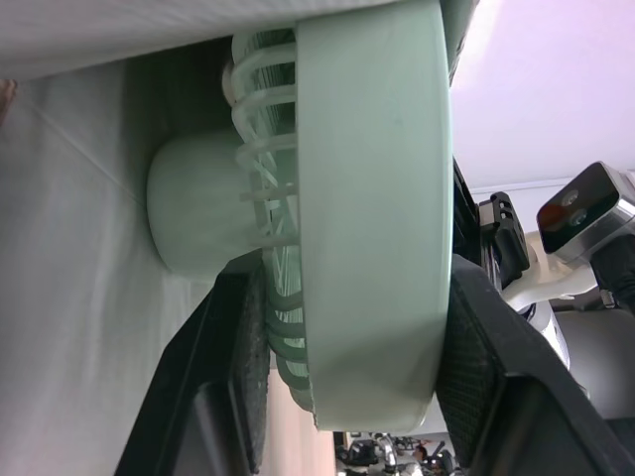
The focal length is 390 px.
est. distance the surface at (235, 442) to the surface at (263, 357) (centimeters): 1.9
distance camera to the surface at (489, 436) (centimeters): 6.0
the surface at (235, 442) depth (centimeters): 6.2
